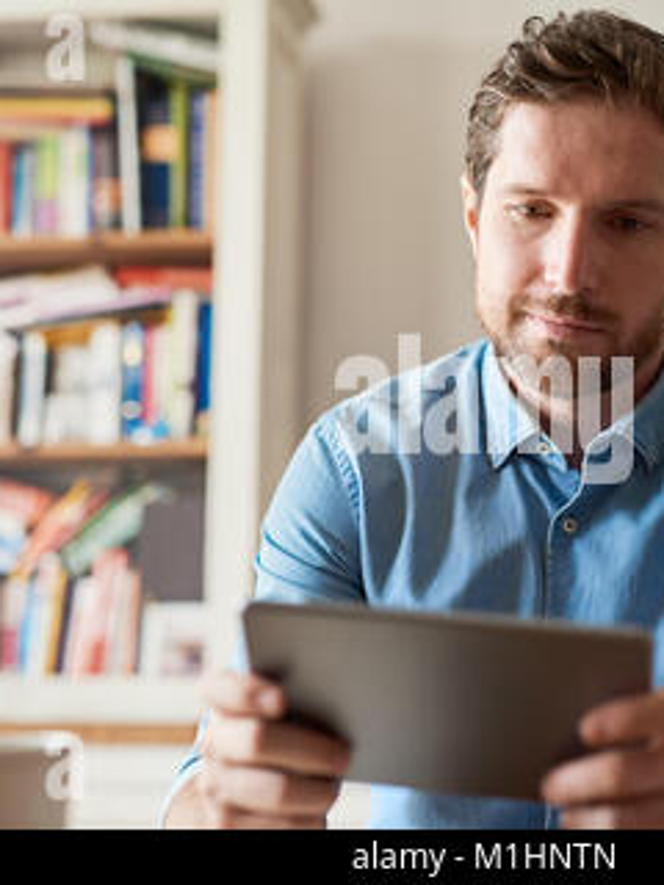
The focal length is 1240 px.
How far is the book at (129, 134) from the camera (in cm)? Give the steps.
Opposite edges: (124, 55), (131, 234)
Actual size ≈ 31.5 cm
Size in the image = √((131 − 124)² + (234 − 55)²) = 179 px
Distance from the camera = focal length × actual size / size in the image = 1240 × 31.5 / 179 = 218.2 cm
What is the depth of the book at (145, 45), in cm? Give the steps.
Opposite edges: (87, 28), (219, 58)
Actual size ≈ 23.6 cm
Size in the image = √((219 − 87)² + (58 − 28)²) = 135 px
Distance from the camera = focal length × actual size / size in the image = 1240 × 23.6 / 135 = 216.8 cm
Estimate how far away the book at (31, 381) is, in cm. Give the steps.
Opposite edges: (35, 330), (26, 446)
Actual size ≈ 20.6 cm
Size in the image = √((35 − 26)² + (446 − 330)²) = 116 px
Distance from the camera = focal length × actual size / size in the image = 1240 × 20.6 / 116 = 220.2 cm
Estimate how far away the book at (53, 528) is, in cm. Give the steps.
Opposite edges: (97, 483), (12, 576)
Actual size ≈ 22.4 cm
Size in the image = √((97 − 12)² + (576 − 483)²) = 126 px
Distance from the camera = focal length × actual size / size in the image = 1240 × 22.4 / 126 = 220.4 cm
